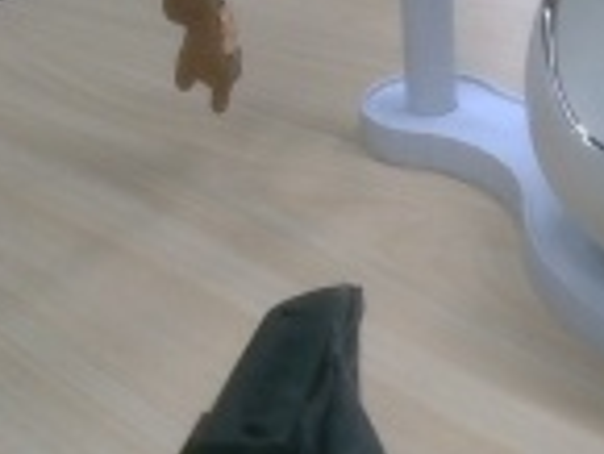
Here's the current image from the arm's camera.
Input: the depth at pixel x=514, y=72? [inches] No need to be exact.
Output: 15 in
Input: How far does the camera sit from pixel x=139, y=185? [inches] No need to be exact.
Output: 14 in
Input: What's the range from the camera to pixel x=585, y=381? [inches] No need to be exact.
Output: 9 in
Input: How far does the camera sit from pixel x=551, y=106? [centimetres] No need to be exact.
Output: 22 cm
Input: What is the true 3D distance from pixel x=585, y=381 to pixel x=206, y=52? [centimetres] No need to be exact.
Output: 17 cm
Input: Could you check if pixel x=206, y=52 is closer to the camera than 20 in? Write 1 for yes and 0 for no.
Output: 1
